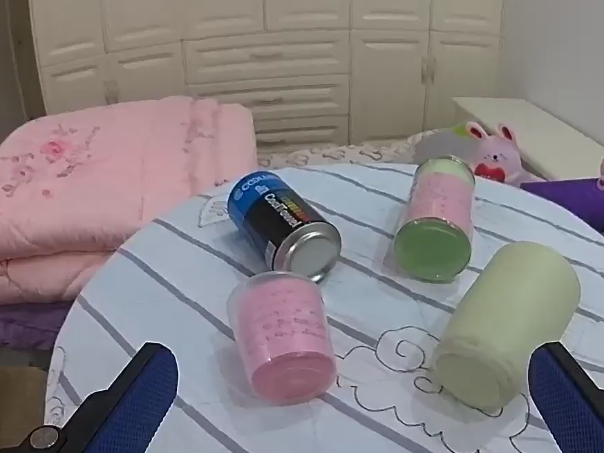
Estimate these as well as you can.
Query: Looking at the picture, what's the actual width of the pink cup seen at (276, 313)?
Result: 5.6 centimetres.
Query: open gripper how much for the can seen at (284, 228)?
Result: 5.6 centimetres.
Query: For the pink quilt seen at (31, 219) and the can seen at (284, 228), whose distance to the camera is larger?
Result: The pink quilt.
